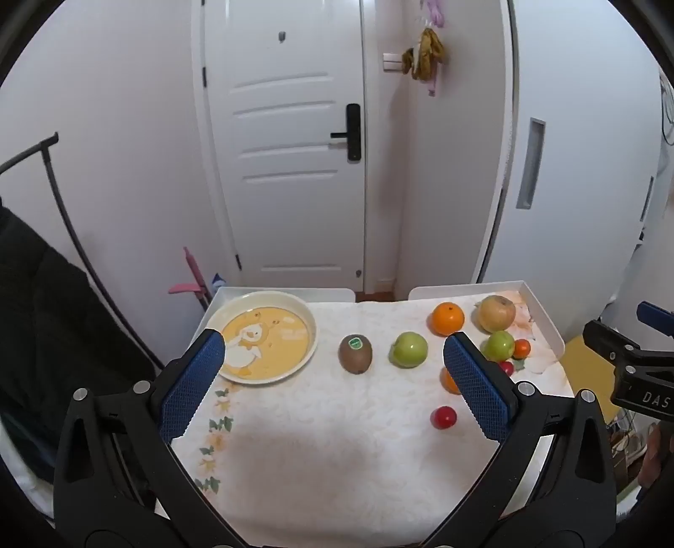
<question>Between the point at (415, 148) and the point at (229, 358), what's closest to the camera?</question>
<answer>The point at (229, 358) is nearer.</answer>
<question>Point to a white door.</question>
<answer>(291, 147)</answer>
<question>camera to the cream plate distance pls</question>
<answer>About 44.8 centimetres.</answer>
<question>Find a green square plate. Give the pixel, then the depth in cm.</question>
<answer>This photo doesn't show any green square plate.</answer>
